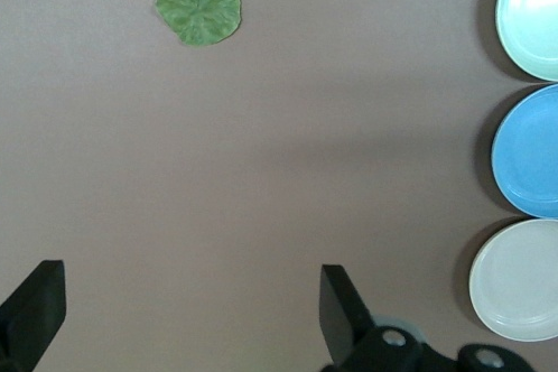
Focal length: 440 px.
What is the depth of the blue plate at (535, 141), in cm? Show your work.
Physical size ≈ 17.6 cm
Edge pixels: (533, 93), (533, 215)
Apparent size = 215 - 93 = 122 px
Distance = focal length * physical size / apparent size = 440 * 17.6 / 122 = 63.5 cm
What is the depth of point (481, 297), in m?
0.643
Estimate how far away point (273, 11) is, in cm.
59.5
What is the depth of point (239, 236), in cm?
64.9
